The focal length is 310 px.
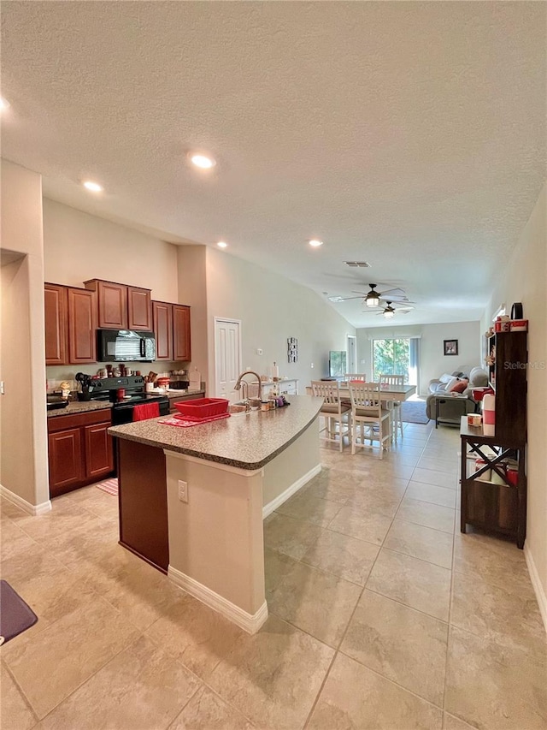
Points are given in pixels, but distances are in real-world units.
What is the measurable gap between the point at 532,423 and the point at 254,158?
2666 millimetres

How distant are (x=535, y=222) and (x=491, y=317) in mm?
3953

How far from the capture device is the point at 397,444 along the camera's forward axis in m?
4.86

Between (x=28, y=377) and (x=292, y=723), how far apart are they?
304cm

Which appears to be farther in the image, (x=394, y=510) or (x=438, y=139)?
(x=394, y=510)

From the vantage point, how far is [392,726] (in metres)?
1.16

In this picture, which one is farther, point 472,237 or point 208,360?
point 208,360

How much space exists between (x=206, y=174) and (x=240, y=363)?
331 centimetres

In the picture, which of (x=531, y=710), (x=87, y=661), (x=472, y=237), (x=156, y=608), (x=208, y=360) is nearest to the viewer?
(x=531, y=710)

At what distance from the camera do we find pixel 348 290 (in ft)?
22.8

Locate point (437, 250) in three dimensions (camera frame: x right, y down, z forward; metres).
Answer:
(1.98, -1.39, 3.72)

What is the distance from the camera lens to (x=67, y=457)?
3.17m

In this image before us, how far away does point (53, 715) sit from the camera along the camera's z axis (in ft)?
4.00

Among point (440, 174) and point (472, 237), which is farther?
point (472, 237)

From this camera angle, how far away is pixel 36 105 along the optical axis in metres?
1.81

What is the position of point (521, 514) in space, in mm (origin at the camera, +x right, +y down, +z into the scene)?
(1798, 1083, 2223)

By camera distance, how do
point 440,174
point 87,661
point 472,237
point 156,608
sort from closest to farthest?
point 87,661
point 156,608
point 440,174
point 472,237

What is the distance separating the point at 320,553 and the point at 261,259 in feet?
14.5

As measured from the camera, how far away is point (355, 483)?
3385mm

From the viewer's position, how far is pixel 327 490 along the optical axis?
319 cm

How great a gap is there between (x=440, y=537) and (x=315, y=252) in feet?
12.1

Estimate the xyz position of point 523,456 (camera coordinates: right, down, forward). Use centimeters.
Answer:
(181, 66, 222)

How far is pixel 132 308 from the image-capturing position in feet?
13.6
